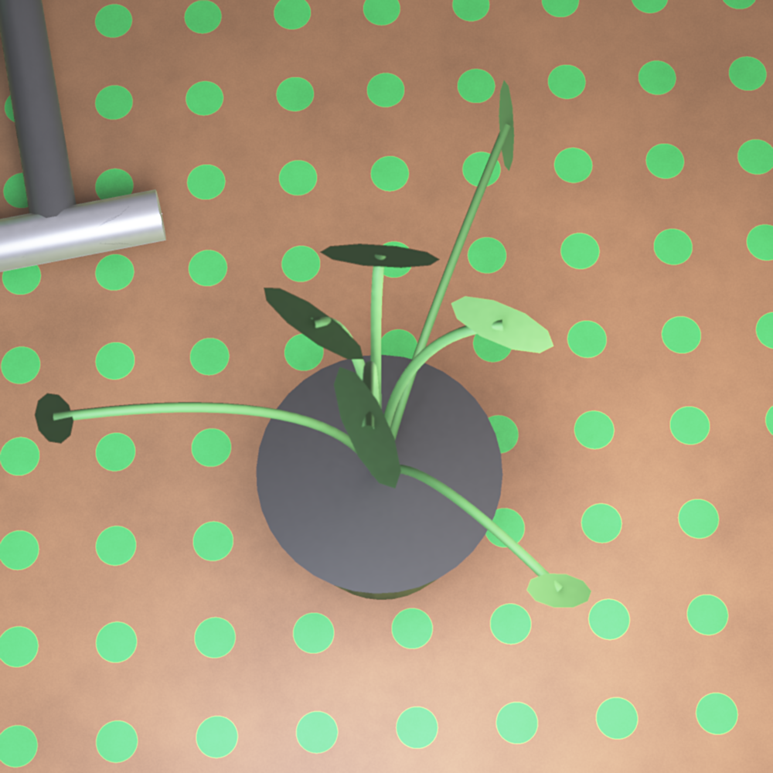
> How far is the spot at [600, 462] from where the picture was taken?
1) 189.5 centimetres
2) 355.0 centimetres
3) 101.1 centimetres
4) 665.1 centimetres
3)
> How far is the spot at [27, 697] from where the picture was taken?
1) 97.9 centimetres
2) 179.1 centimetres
1)
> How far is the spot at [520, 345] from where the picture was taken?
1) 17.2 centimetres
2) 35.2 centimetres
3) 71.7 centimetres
3)
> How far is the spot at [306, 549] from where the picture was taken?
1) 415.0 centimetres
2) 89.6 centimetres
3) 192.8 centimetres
2)
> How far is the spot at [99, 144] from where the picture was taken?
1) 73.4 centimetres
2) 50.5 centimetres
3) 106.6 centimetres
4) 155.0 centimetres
3)
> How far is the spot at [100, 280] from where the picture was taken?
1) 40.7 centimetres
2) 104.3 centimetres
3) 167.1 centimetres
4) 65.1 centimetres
2)
